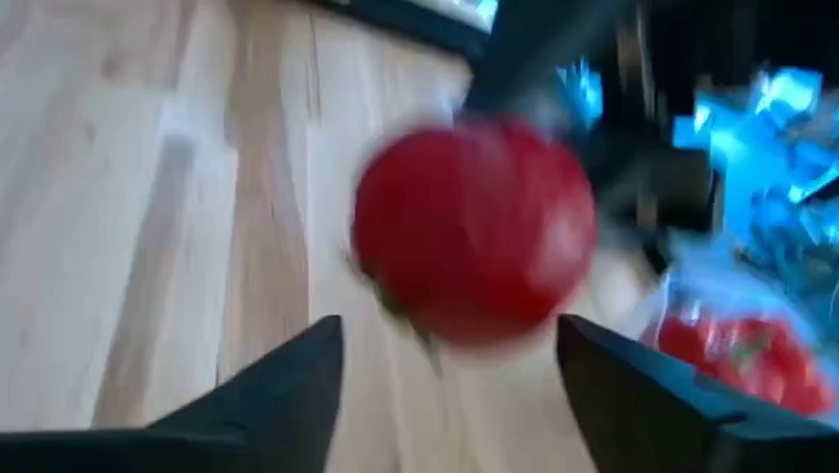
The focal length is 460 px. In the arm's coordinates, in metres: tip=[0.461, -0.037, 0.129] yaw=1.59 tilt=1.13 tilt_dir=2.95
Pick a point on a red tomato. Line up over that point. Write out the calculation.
Red tomato: pixel (474, 219)
Going straight down, the gripper lands at: (459, 335)
Error right in the picture ~ -0.010 m, after correcting for the viewing angle (in raw pixels, the point is right of the landing spot)
Error up in the picture ~ 0.012 m
Picture right, in the arm's axes = (cos(yaw), sin(yaw)) = (cos(1.59), sin(1.59)) = (-0.019, 1.000)
Picture up, in the arm's axes = (-sin(yaw), cos(yaw)) = (-1.000, -0.019)
Move = error right * picture right + error up * picture up = -0.010 * (-0.019, 1.000) + 0.012 * (-1.000, -0.019) = (-0.012, -0.010) m
New position = tip + move = (0.461, -0.037) + (-0.012, -0.010) = (0.449, -0.047) m
Distance to move = sqrt((-0.012)**2 + (-0.010)**2) = 0.016 m
Lined up to begin with (within 0.02 m)? 0.016 < 0.02, so yes
